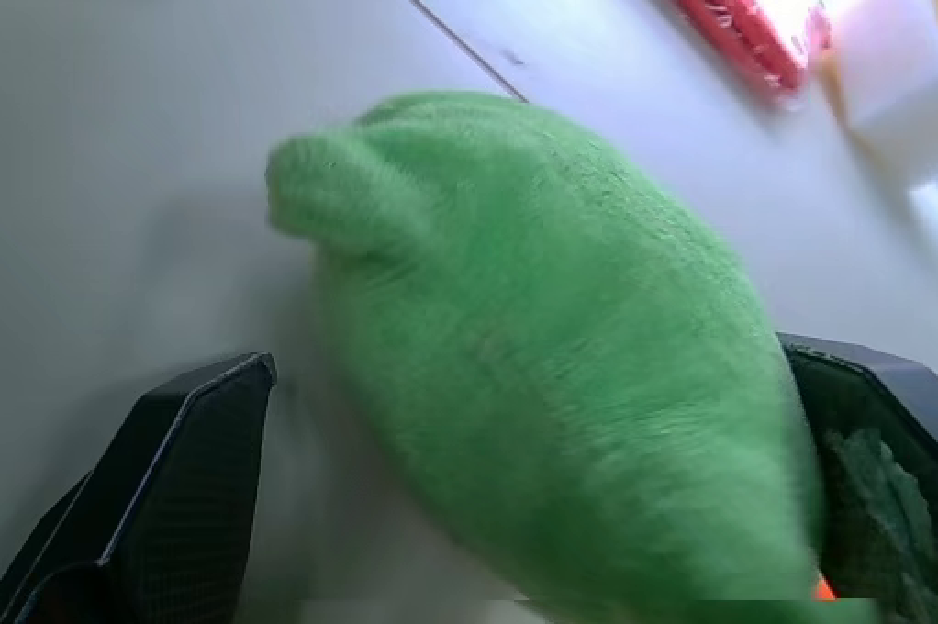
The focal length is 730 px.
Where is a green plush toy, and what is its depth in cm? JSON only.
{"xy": [555, 345], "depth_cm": 7.7}
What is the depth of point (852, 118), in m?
0.461
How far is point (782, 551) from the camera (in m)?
0.064
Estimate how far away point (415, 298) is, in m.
0.086
